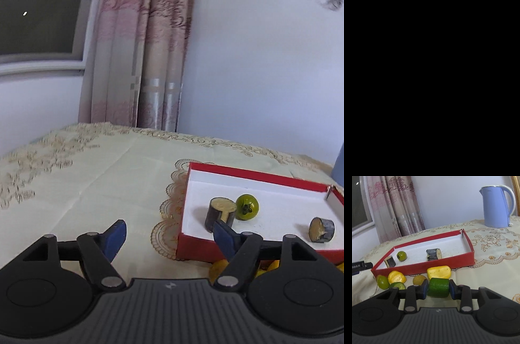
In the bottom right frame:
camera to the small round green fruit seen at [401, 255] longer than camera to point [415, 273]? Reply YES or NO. YES
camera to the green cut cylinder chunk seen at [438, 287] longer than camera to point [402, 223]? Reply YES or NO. NO
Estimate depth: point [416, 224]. 114.8 centimeters
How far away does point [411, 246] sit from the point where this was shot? 40.5 centimeters
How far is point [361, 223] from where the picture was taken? 77.8 centimeters
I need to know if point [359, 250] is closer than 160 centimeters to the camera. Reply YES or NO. YES
